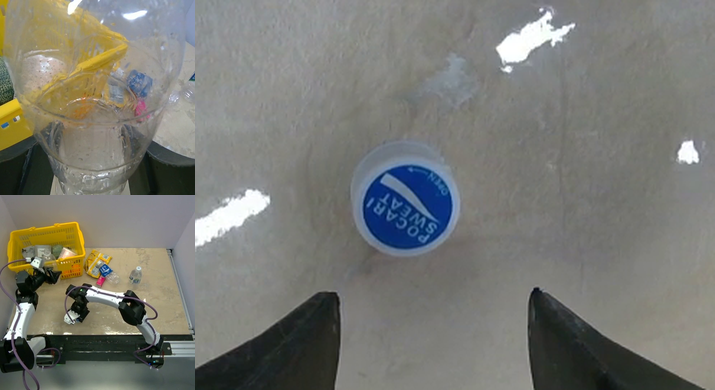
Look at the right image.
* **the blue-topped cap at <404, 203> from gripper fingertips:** 2.8 cm
